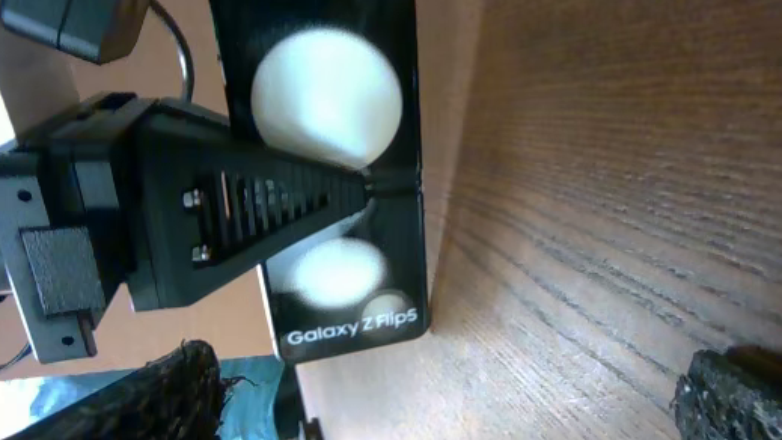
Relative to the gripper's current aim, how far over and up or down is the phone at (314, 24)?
0.047 m to the left, then 0.055 m up.
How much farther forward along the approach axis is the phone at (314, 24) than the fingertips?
About 0.093 m.
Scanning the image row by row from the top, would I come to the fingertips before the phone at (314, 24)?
No.
